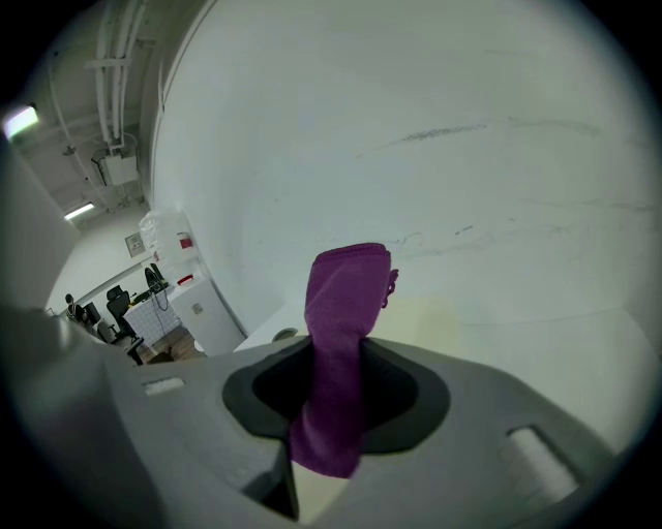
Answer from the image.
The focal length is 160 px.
Q: distance camera the point at (214, 137)
1: 2706 mm
2: 1358 mm
3: 681 mm
4: 342 mm
A: 4
Q: Can you tell me which is farther away, the point at (358, 160) or the point at (253, 151)?
1: the point at (253, 151)
2: the point at (358, 160)
A: 1
Q: camera to the point at (468, 255) distance pls
1: 184 mm
2: 90 mm
3: 377 mm
A: 1
Q: Estimate the camera's range to the point at (448, 154).
1: 73 mm
2: 148 mm
A: 2
Q: distance from camera to the point at (379, 267)?
1: 73 mm
2: 48 mm
3: 110 mm
A: 3
Q: From the point at (214, 137), how far is the point at (448, 154)?
1: 1113 mm
2: 601 mm
3: 2064 mm
4: 324 mm
A: 2
Q: How far back from the lens is the point at (354, 380)?
1: 182 mm
2: 127 mm
3: 260 mm
4: 89 mm
A: 4
Q: Say how far the point at (379, 267) is from the point at (253, 151).
1: 210 mm
2: 379 mm
A: 2
